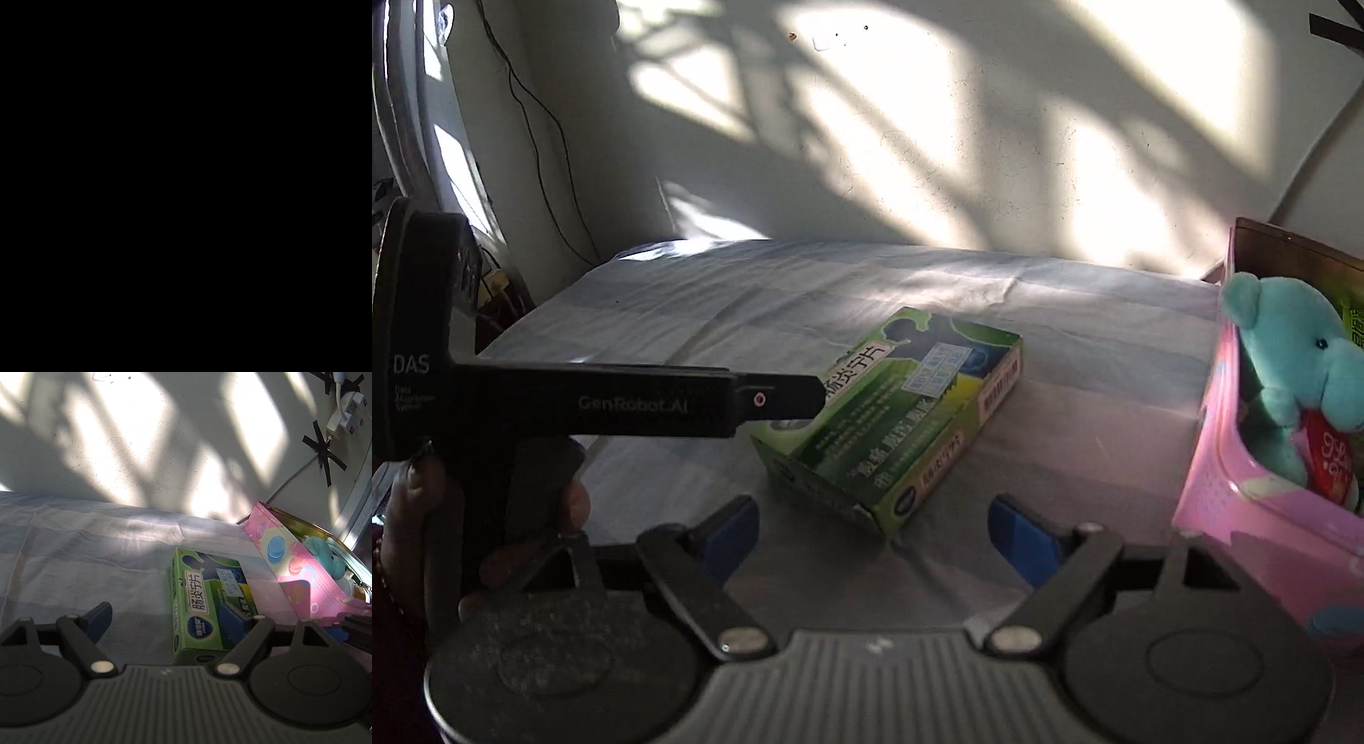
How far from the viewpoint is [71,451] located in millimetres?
276

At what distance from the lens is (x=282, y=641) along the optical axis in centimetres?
9.0

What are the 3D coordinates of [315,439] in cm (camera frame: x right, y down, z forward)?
(31.5, -27.5, 38.3)

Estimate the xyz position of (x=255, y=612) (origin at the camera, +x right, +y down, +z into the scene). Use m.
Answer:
(0.064, 0.049, 0.184)

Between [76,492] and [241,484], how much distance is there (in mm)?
318

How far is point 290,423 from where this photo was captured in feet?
1.13

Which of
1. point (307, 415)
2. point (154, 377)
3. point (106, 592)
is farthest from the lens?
point (307, 415)

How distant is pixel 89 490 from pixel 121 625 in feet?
0.87

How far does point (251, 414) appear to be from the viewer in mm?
319

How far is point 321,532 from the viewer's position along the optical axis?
1.647 ft

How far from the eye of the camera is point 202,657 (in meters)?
0.14

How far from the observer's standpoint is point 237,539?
394 millimetres

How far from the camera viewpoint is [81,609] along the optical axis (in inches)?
6.23

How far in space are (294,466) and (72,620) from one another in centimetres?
51.1

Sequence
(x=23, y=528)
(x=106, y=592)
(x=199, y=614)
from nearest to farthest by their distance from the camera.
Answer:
1. (x=199, y=614)
2. (x=106, y=592)
3. (x=23, y=528)

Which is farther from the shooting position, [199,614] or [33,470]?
[33,470]

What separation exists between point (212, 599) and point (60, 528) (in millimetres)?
202

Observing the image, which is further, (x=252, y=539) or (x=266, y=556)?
(x=252, y=539)

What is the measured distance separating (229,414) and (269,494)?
0.684 ft

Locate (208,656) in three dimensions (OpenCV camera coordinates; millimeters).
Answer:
(17, 70, 141)

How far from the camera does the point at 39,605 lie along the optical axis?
0.14 meters

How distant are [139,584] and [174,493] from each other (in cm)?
23.3

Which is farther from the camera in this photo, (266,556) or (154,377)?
(266,556)
